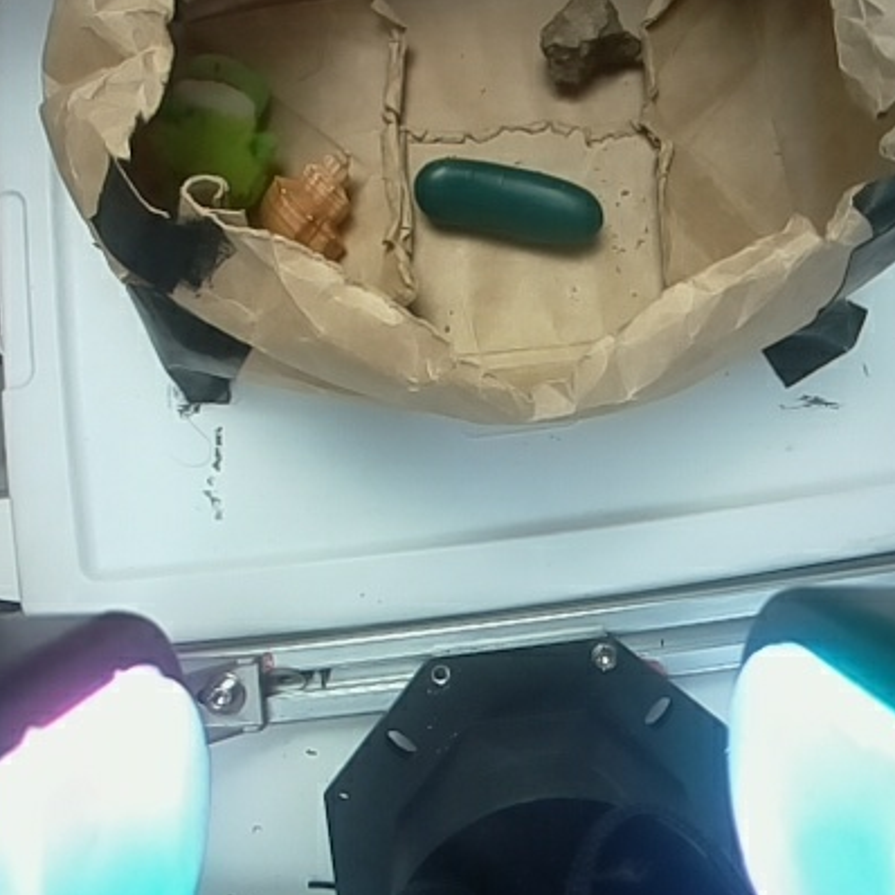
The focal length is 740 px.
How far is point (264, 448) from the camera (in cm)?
29.8
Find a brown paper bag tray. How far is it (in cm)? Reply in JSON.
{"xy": [504, 354], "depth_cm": 29.8}
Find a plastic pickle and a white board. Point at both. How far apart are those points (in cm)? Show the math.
Plastic pickle: pixel (509, 203), depth ≈ 28.5 cm
White board: pixel (549, 486), depth ≈ 29.4 cm
Gap across the image ≈ 11.1 cm
Depth gap = 29.4 − 28.5 = 0.9 cm
Distance = √(gap across the image² + depth gap²) = √(11.1² + 0.9²) = 11.1 cm
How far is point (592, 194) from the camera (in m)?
0.306
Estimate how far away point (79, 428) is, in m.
0.302
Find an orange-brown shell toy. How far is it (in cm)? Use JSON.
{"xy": [309, 203], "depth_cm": 27.8}
